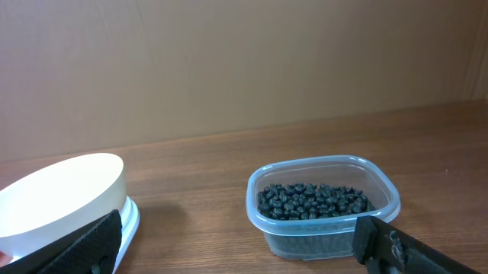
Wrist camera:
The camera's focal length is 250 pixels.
Q1. Operator question: is the bowl at 316,239 on the right of the gripper?
A1. yep

Q2. how far do the fingers have to go forward to get to the bowl at 316,239
No need to be exact. Don't use digits.
A2. eleven centimetres

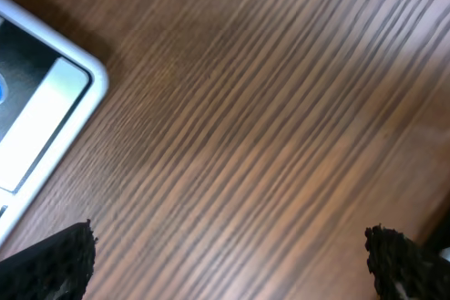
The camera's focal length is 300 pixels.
Q3. Operator question: is the scale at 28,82 on the right of the gripper?
A3. nope

Q4. how far do the fingers have to go forward to get to the scale
No need to be exact. Don't use digits.
A4. five centimetres

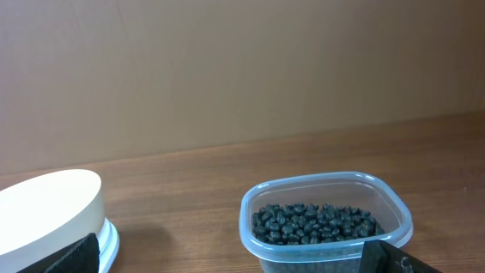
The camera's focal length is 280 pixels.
Q5. Operator question: is the bowl at 318,266 on the right of the gripper?
A5. yep

Q6. how far do the fingers have to go forward to get to the bowl at 318,266
No need to be exact. Don't use digits.
A6. eleven centimetres

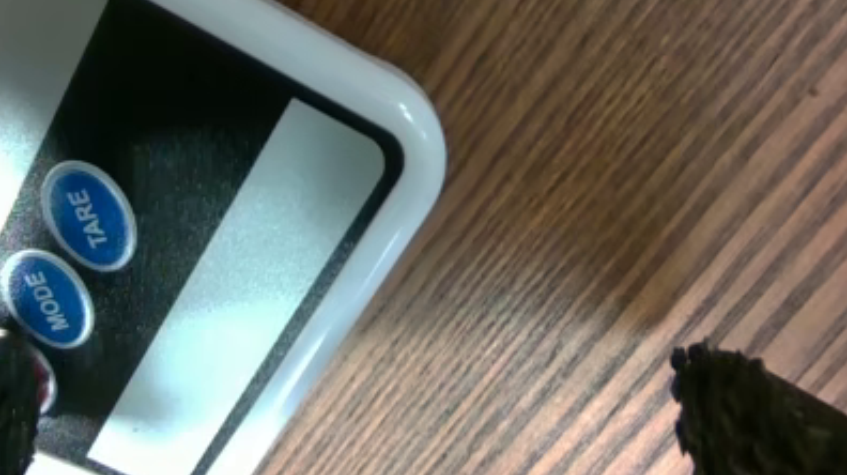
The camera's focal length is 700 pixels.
Q7. Operator question: is the scale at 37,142 on the right of the gripper?
A7. nope

